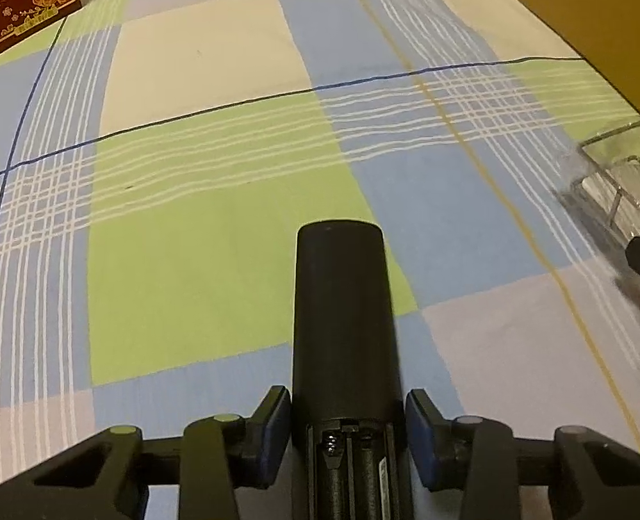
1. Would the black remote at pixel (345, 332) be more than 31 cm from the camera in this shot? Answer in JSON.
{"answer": false}
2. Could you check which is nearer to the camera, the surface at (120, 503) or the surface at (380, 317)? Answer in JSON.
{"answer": "surface at (120, 503)"}
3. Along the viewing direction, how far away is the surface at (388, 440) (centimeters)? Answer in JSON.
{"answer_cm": 14}
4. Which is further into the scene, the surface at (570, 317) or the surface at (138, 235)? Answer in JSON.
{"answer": "surface at (138, 235)"}
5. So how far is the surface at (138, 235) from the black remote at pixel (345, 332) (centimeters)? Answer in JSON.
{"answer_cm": 13}
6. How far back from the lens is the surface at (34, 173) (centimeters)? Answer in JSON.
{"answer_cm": 27}
